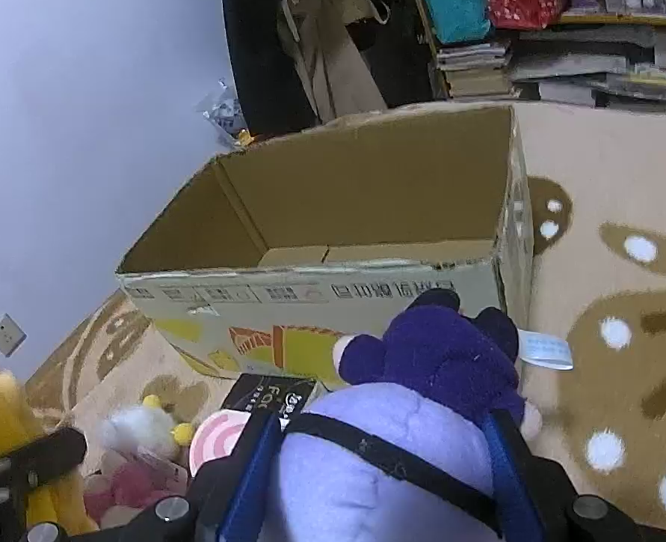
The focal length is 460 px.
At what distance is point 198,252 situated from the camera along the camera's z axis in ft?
1.163

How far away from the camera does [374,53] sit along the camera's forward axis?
3.933 feet

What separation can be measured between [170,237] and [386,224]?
166mm

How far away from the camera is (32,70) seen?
93.2cm

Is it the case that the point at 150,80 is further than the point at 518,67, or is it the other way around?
the point at 150,80

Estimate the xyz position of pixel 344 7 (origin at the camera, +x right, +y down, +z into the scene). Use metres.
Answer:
(0.014, -0.719, 1.112)

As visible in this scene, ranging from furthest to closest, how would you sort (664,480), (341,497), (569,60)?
1. (569,60)
2. (664,480)
3. (341,497)

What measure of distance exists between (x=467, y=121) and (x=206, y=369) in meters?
0.254

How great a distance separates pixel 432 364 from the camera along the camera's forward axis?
0.388ft

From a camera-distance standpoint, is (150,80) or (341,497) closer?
(341,497)

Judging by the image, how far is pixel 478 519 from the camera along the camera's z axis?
9.2 centimetres

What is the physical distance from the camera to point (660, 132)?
1.263 ft

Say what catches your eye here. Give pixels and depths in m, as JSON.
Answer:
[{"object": "lavender plush", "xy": [383, 523], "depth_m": 0.086}]

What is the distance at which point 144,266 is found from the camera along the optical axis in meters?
0.308

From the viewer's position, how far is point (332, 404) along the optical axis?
0.109 metres

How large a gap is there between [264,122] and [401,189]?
1.021 meters

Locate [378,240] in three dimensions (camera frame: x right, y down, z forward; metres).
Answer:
(0.037, -0.025, 0.374)

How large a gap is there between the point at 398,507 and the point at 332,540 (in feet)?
0.052
